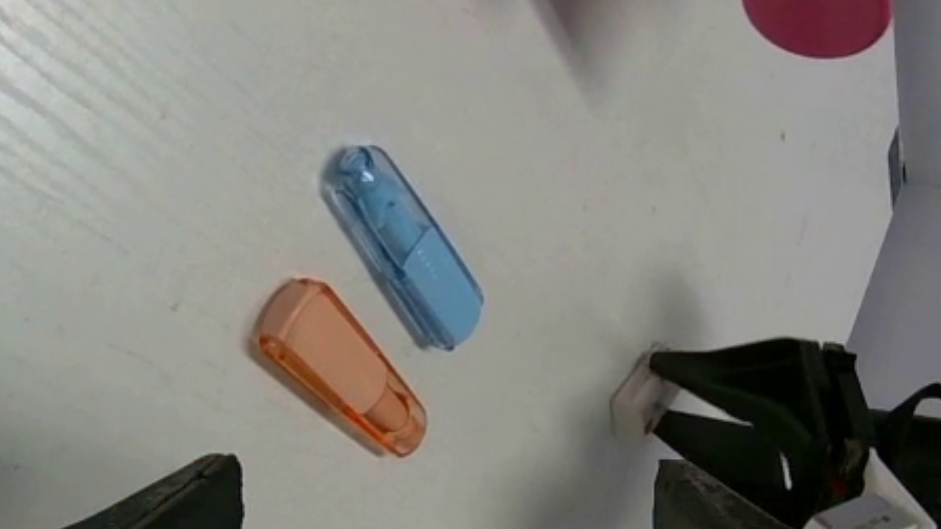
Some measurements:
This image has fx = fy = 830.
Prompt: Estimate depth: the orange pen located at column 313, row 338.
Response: Around 9.6 in.

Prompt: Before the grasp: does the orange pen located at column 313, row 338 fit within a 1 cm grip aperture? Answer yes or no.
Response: no

